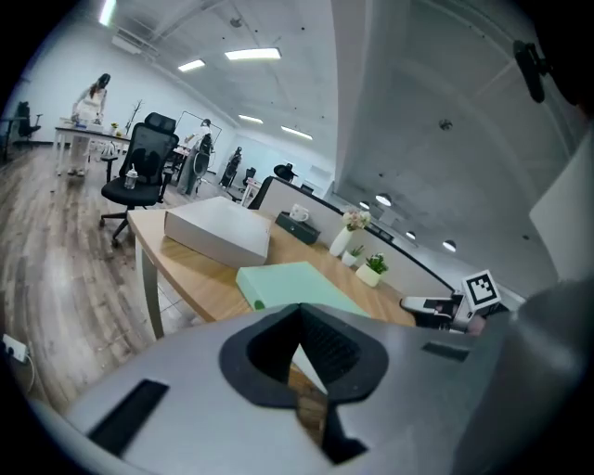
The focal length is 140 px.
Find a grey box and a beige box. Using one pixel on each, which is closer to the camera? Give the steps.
Grey box: at (308, 235), depth ~ 74.5 cm
Beige box: at (221, 230), depth ~ 28.7 cm
Depths: 28.7 < 74.5
Answer: beige box
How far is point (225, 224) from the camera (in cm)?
32.2
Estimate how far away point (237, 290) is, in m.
0.238
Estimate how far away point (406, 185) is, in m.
3.769
